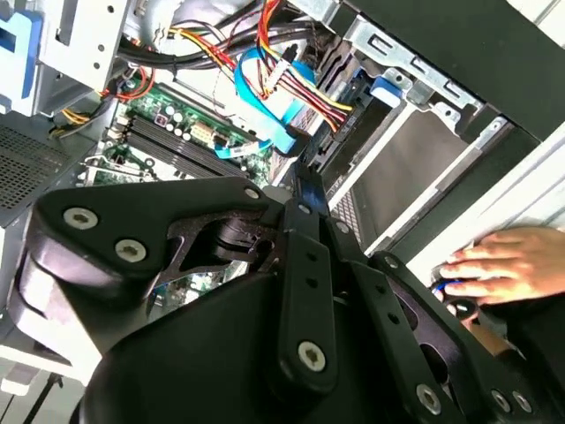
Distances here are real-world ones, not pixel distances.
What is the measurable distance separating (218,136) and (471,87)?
0.783 ft

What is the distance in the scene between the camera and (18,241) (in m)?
0.289

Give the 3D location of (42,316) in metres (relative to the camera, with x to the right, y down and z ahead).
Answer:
(-0.050, 0.022, 0.072)

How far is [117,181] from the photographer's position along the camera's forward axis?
0.400 metres

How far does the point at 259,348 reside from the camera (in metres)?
0.070

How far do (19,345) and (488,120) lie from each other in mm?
426

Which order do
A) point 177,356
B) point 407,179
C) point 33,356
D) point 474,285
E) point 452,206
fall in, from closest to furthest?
point 177,356 < point 452,206 < point 407,179 < point 33,356 < point 474,285

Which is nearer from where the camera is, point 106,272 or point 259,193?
point 106,272

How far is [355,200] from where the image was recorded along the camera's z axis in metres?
0.338

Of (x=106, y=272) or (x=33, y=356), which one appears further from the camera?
(x=33, y=356)

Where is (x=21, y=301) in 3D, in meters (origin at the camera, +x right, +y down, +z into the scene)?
(-0.055, 0.020, 0.074)

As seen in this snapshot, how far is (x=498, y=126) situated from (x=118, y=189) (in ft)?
0.633

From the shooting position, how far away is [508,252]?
0.418 metres

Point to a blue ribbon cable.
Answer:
(263, 109)

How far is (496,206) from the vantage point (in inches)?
16.44

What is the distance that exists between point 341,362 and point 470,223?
0.423m

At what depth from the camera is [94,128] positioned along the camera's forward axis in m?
0.370

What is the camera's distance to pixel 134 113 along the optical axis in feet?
1.129
